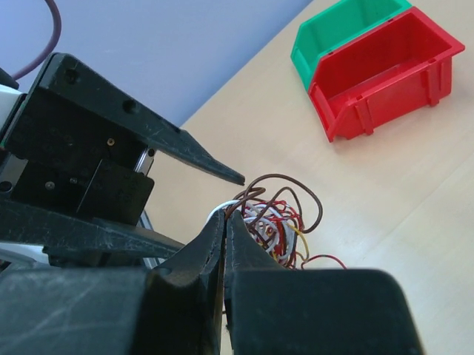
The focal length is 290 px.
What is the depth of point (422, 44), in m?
0.40
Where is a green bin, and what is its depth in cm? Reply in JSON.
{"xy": [348, 18], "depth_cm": 51.4}
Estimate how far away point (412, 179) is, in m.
0.36
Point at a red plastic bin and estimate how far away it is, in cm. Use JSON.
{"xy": [412, 81], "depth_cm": 35.8}
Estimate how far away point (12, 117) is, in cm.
15.6
